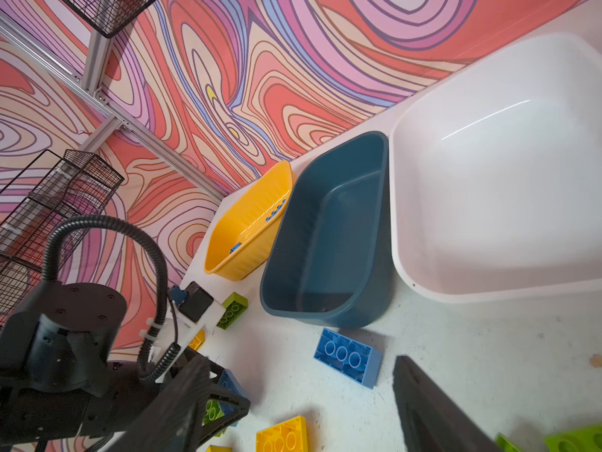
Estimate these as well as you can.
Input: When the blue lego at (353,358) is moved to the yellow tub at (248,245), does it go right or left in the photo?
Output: left
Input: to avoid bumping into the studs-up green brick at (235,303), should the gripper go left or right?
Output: right
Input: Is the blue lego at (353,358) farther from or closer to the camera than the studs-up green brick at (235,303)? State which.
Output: closer
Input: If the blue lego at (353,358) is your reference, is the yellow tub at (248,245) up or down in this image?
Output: up
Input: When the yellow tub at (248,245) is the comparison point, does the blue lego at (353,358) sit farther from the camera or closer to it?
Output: closer
